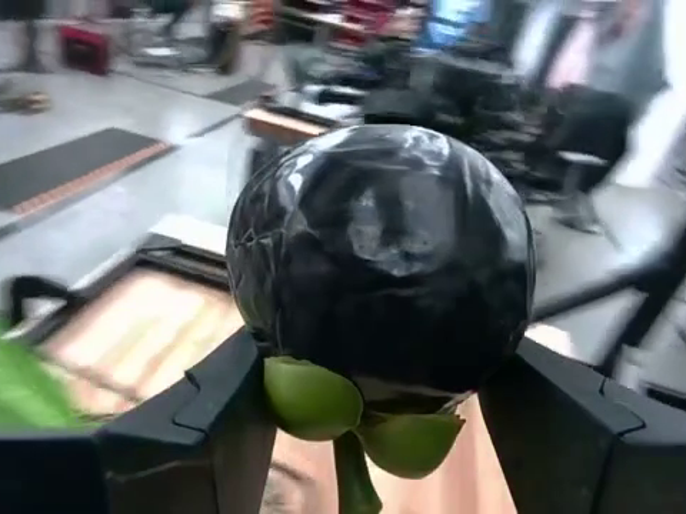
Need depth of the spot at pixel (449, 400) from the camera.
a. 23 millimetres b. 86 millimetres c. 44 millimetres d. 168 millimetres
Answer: b.
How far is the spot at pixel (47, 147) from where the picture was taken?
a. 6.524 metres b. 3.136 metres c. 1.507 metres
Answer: b.
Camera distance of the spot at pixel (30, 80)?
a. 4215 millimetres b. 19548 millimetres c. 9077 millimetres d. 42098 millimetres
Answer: a.
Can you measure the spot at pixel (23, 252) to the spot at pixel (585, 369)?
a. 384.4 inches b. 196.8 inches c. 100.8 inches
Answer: c.
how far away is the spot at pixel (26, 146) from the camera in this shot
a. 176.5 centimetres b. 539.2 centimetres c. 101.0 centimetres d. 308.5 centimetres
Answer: d.
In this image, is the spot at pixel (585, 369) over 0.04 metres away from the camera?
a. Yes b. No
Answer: a.
